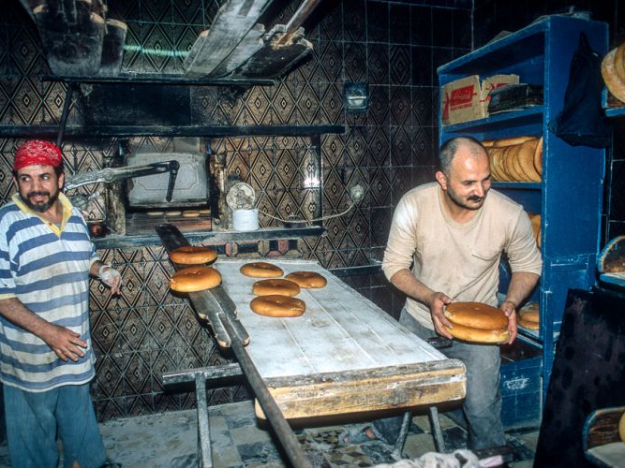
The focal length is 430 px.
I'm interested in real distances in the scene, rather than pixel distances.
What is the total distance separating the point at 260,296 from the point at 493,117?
97.1 inches

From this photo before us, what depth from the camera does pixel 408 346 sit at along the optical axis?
2.03m

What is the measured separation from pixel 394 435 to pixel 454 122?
2.82m

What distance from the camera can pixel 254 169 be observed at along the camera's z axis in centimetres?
428

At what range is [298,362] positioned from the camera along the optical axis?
1.83 metres

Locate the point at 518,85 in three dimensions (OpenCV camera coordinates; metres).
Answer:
(1.55, -1.12, 3.29)

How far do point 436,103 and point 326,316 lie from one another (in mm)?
3252

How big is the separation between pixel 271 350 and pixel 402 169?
3.22 m

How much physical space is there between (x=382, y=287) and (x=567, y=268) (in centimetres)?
190

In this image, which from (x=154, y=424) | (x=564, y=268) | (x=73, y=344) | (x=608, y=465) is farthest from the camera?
(x=154, y=424)

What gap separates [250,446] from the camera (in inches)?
142

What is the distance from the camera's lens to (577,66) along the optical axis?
3000mm

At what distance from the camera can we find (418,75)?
4648 mm

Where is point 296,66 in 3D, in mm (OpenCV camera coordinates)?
(-161, -1671, 4271)

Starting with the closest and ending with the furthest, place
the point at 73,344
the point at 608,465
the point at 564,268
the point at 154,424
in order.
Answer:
the point at 608,465, the point at 73,344, the point at 564,268, the point at 154,424

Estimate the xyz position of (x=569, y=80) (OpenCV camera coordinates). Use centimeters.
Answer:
(179, -107, 305)

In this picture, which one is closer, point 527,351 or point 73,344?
point 73,344

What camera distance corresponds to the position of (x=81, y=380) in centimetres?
283

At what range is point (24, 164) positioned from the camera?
265 centimetres

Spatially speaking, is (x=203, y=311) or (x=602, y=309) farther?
(x=602, y=309)

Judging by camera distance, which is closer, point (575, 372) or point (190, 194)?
point (575, 372)

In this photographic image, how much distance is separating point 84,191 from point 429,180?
352 cm

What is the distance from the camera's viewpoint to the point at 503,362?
4091mm
